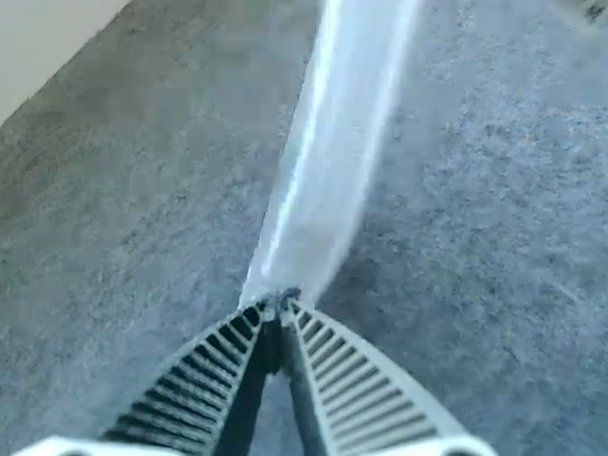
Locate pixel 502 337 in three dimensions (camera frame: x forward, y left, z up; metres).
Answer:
(0.242, -0.094, -0.052)

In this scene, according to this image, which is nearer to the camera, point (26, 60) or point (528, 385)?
point (528, 385)

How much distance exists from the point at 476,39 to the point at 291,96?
0.418 ft

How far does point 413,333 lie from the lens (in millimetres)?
253

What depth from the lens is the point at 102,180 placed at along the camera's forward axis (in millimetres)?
374

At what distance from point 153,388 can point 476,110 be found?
0.877 feet

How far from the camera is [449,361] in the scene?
0.798 feet

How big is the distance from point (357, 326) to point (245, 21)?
27.6 cm

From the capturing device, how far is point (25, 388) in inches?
12.03

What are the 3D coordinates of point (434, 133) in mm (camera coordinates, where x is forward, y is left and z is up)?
(307, -79, 57)

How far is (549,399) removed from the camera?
0.739ft

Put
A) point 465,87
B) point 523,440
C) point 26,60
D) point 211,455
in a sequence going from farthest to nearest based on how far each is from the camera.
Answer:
point 26,60 > point 465,87 > point 523,440 > point 211,455

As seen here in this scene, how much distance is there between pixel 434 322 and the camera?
0.253 metres

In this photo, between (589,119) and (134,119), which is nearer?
(589,119)

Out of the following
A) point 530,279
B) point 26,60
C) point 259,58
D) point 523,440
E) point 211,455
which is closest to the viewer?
point 211,455

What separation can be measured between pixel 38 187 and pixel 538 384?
1.201 feet

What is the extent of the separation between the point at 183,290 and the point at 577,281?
213 millimetres

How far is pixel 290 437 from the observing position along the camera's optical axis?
0.809 feet

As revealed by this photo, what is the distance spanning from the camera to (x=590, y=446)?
21.3 cm

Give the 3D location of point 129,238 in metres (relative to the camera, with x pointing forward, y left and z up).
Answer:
(0.339, 0.118, -0.007)

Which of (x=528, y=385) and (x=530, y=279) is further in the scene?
(x=530, y=279)

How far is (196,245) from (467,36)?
0.735ft

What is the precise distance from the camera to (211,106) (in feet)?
1.239
